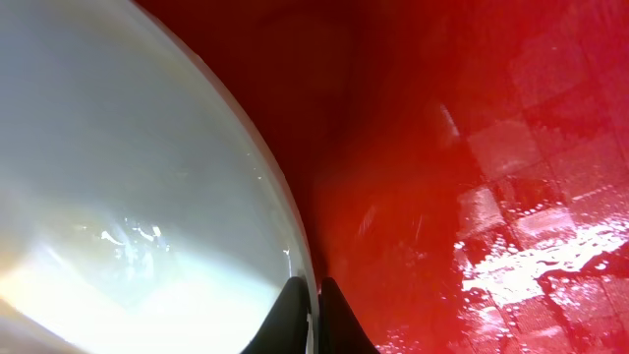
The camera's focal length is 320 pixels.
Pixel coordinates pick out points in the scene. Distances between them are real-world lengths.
Query: Please compute the straight-line distance between the spot at pixel (221, 108) and the spot at pixel (430, 206).
Result: roughly 0.058 m
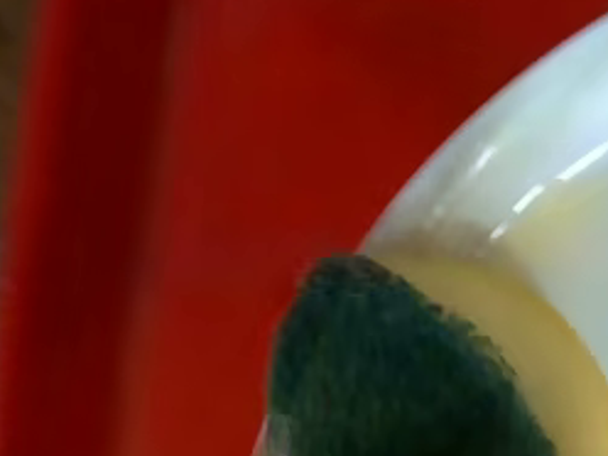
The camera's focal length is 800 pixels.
Query: Please compute the straight-line distance between the spot at pixel (454, 194) and the spot at pixel (62, 136).
Result: roughly 0.064 m
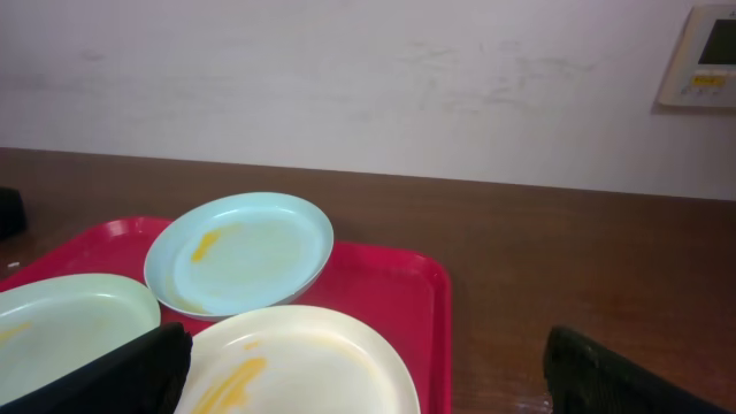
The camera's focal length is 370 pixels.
Query: Please compute the straight-line distance between the spot at pixel (316, 191) and the spot at pixel (629, 89).
Result: roughly 0.472 m
